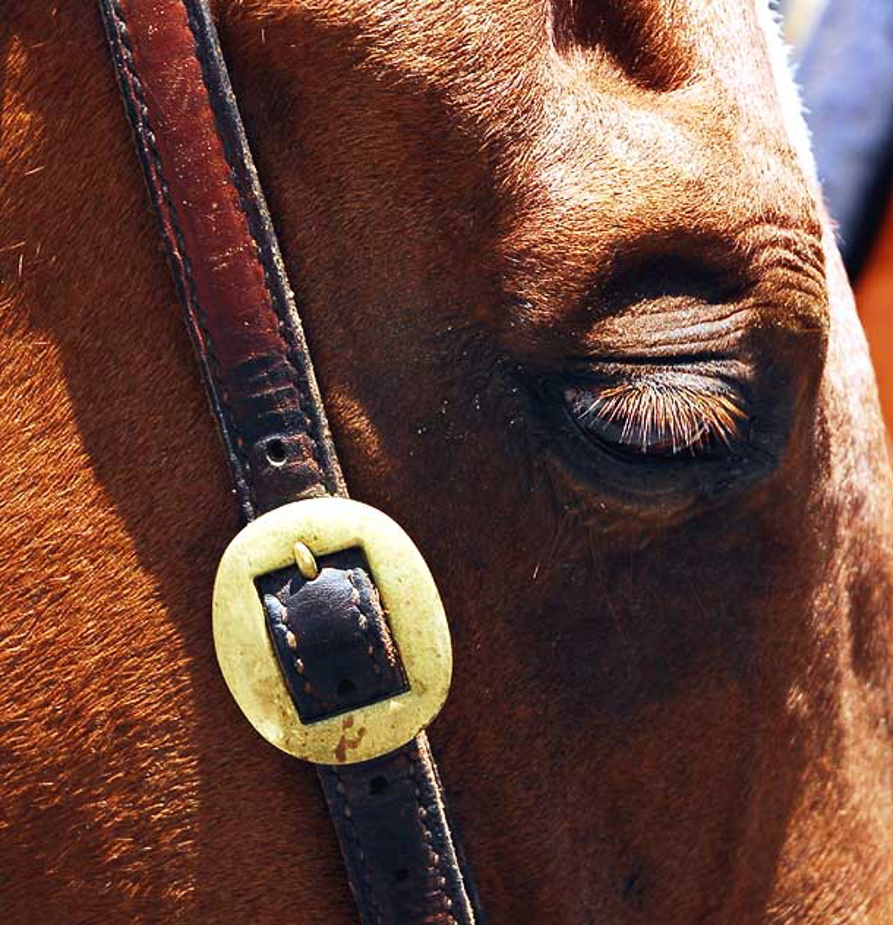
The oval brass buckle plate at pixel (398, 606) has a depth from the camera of 16.2 inches.
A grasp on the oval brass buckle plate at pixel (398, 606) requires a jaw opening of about 1.9 inches.
